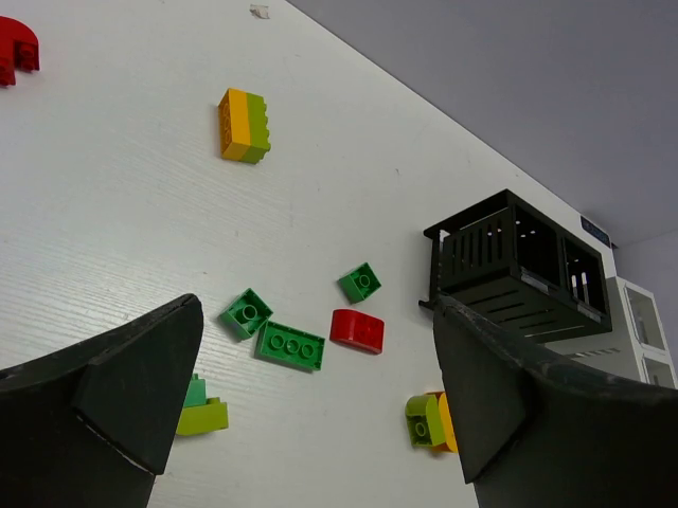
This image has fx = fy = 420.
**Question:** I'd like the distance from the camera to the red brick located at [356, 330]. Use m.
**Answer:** Maybe 0.42m.

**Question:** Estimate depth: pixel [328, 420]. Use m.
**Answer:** Around 0.39m.

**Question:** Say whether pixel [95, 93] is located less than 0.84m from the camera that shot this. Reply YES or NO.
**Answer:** YES

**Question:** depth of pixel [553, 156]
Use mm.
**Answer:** 719mm, roughly.

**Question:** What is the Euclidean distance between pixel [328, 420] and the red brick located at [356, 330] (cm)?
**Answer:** 9cm or so.

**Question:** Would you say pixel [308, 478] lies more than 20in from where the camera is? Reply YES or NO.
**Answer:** NO

